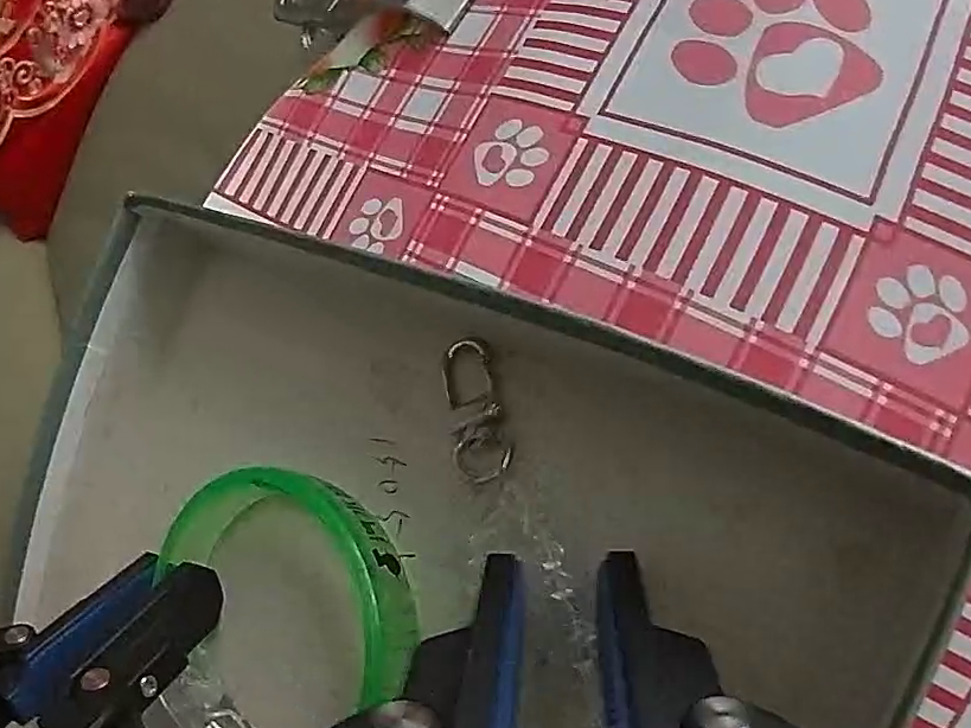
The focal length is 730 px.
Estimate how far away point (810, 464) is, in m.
0.115
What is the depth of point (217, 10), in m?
0.389
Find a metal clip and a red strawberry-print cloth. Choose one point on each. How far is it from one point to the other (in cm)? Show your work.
Metal clip: at (484, 448), depth ~ 14.3 cm
Red strawberry-print cloth: at (819, 75), depth ~ 13.5 cm
Difference across the image ~ 10.3 cm
Depth difference = 14.3 - 13.5 = 0.8 cm
Distance = sqrt(difference across the image**2 + depth difference**2) = sqrt(10.3**2 + 0.8**2) = 10.3 cm
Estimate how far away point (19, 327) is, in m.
0.441
